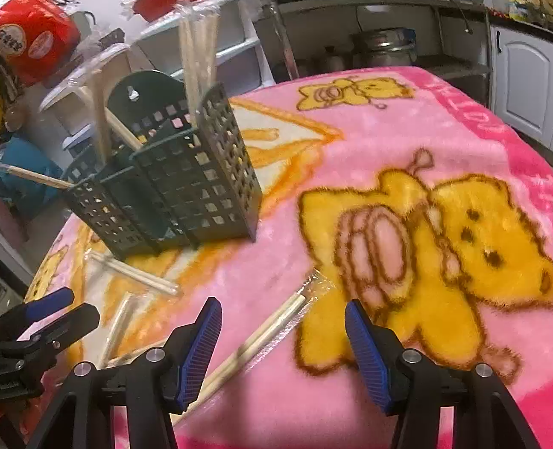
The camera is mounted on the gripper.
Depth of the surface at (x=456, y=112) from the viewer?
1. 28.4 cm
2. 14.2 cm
1. 28.4 cm
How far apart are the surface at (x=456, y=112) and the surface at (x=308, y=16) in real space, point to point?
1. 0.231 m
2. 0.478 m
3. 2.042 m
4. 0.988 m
4. 0.988 m
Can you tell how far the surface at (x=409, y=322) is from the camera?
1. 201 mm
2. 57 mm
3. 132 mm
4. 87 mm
3. 132 mm
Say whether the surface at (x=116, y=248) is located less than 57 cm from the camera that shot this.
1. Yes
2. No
1. Yes
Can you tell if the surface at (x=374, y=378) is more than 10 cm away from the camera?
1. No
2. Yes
1. No
